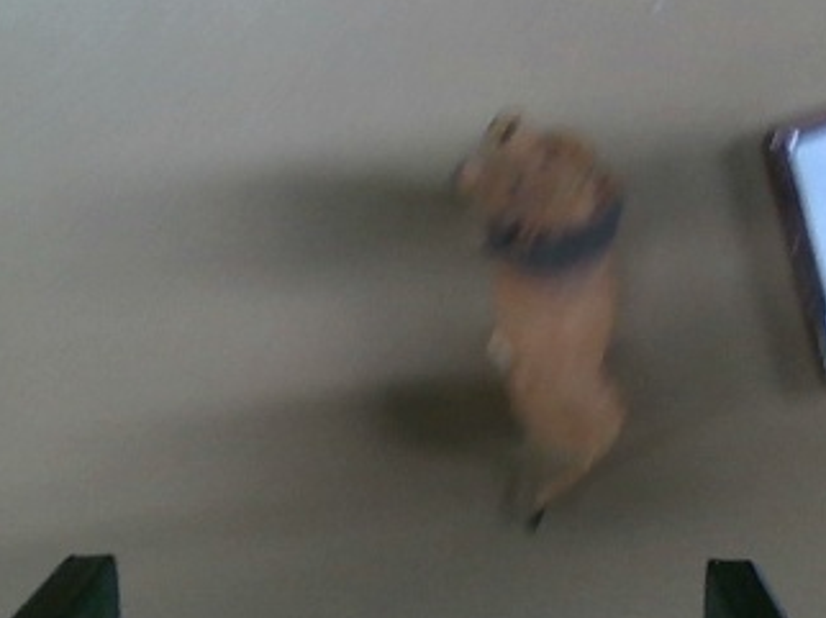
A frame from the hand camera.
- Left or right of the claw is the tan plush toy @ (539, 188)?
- Right
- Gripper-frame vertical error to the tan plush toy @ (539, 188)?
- 61 millimetres up
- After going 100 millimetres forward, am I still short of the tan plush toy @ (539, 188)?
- Nope
